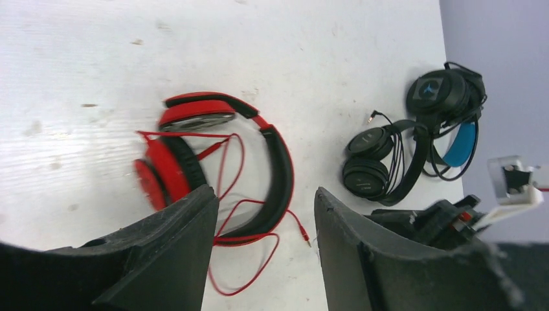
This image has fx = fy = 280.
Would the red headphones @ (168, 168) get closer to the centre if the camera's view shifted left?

yes

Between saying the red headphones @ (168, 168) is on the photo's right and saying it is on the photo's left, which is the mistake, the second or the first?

the first

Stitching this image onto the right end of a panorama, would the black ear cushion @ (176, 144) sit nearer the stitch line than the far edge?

yes

